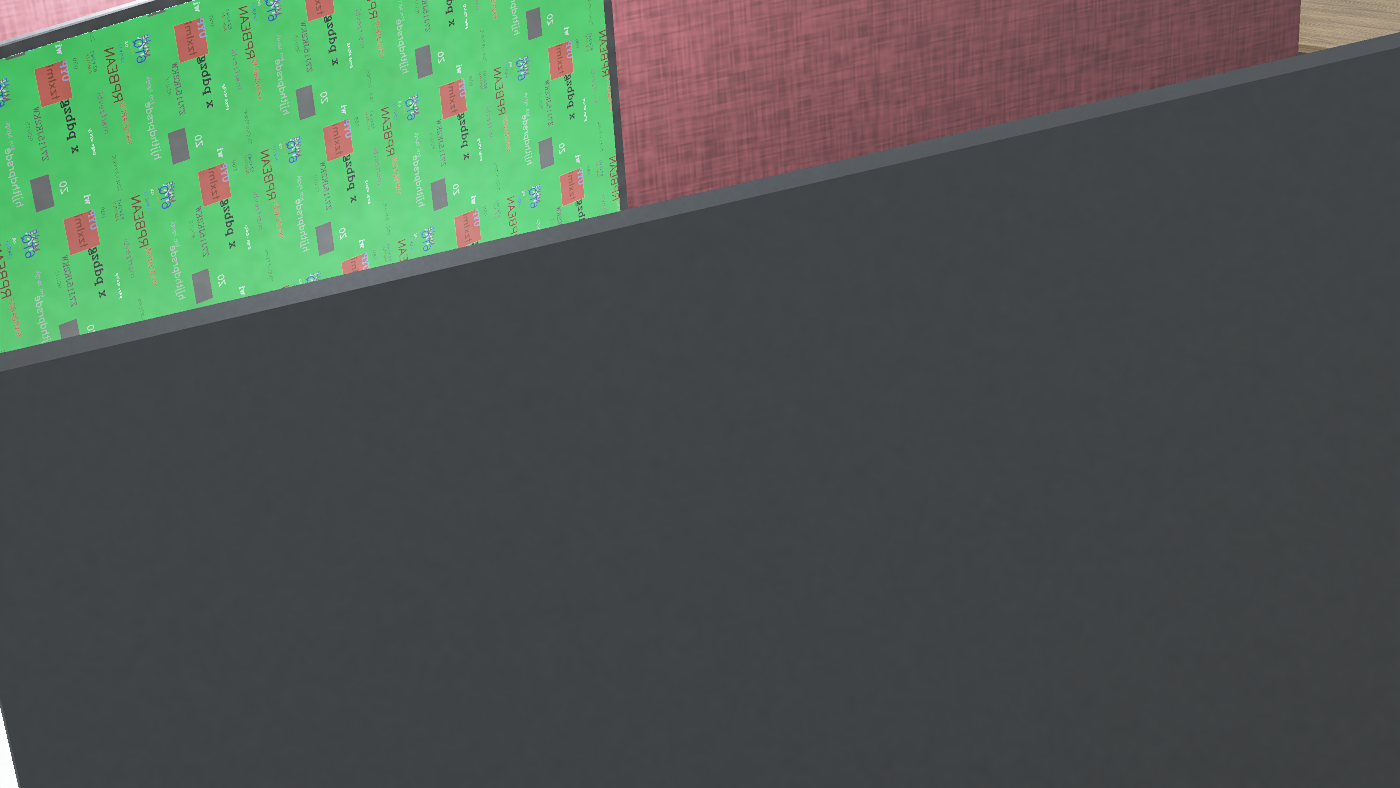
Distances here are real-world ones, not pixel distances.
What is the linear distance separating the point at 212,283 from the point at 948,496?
2.099ft

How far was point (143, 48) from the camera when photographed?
167.6 cm

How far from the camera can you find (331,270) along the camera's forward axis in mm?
1845

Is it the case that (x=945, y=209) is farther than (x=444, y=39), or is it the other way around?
(x=444, y=39)

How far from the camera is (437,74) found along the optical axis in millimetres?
1858

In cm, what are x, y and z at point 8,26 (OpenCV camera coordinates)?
(-59.2, -31.5, 210.8)

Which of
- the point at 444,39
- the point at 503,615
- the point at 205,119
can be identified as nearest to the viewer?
the point at 503,615

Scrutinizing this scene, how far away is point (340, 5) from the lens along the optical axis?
1778mm

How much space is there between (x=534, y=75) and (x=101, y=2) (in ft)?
1.477

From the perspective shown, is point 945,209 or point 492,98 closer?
point 945,209

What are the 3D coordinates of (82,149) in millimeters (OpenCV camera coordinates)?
(-418, -165, 1666)

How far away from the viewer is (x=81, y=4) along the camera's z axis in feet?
6.976

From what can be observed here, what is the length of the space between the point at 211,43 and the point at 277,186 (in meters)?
0.124

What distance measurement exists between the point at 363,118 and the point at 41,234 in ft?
0.885

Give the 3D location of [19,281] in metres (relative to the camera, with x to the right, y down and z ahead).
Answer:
(-0.460, -0.076, 1.664)

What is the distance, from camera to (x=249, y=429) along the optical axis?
1.189 metres

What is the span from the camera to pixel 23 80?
1.620 meters

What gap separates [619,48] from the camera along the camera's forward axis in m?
2.357

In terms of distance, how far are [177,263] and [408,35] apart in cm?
24.6

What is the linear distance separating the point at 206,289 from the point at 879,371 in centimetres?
63.4

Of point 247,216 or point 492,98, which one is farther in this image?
point 492,98

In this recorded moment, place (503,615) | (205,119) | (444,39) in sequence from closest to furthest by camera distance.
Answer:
(503,615) < (205,119) < (444,39)

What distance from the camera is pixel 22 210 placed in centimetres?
164.9
